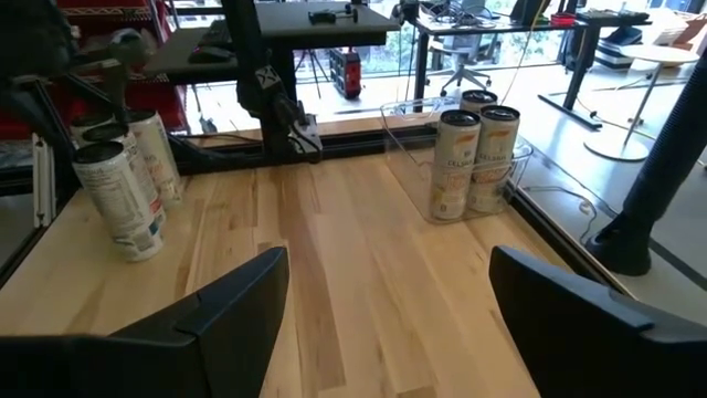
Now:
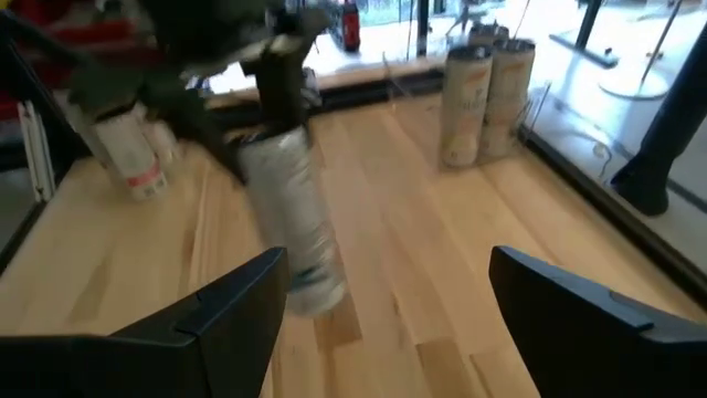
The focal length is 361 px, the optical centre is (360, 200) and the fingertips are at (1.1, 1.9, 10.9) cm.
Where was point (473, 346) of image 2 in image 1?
[452, 395]
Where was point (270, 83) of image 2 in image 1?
[273, 127]
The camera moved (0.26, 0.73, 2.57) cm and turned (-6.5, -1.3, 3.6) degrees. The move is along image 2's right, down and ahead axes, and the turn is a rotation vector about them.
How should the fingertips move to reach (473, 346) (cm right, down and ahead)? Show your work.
Match in image 1: (452, 395)
Lens distortion: small
With the camera's turn undone = (452, 395) rotated by (6.5, 1.3, -3.6) degrees = (466, 340)
Shift in x = 466 - 473 = -7 px, too small to triangulate
Estimated depth: about 33.2 cm
Right of the camera: about 10.4 cm
Down from the camera: about 13.6 cm
From the fingertips = (right, down, depth) - fingertips = (10.4, 13.6, 33.2) - (1.1, 1.9, 10.9) = (9.3, 11.7, 22.3) cm
Is that point where the fingertips would close? no
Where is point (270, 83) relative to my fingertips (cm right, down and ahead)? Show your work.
Match in image 1: (273, 127)
Lens distortion: too large to triangulate
Estimated depth: about 26.6 cm
Right of the camera = (x - centre x) * depth / focal length = (270 - 360) * 26.6 / 361 = -6.6 cm
Down from the camera = (y - centre y) * depth / focal length = (83 - 200) * 26.6 / 361 = -8.6 cm
From the fingertips = (right, down, depth) - fingertips = (-6.6, -8.6, 26.6) - (1.1, 1.9, 10.9) = (-7.7, -10.5, 15.7) cm
Is that point where the fingertips would close? no
